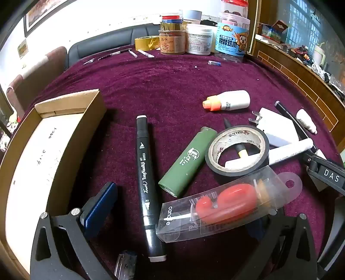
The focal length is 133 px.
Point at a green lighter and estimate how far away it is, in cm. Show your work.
Pixel: (187, 163)
Endpoints: (181, 153), (199, 166)
Span in the image = sqrt((199 - 181)^2 + (166 - 153)^2) = 22 px
Physical span ≈ 2.0 cm
Depth = focal length * physical span / span in the image = 133 * 2.0 / 22 = 12.1 cm
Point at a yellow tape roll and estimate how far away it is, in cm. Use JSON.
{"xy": [146, 43], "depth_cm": 36.3}
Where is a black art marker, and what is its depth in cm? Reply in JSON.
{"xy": [145, 183], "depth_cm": 10.1}
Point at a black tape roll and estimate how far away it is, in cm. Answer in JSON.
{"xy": [238, 150], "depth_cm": 12.7}
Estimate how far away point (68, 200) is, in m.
0.094
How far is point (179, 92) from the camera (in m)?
0.200
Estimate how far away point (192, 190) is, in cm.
11.0
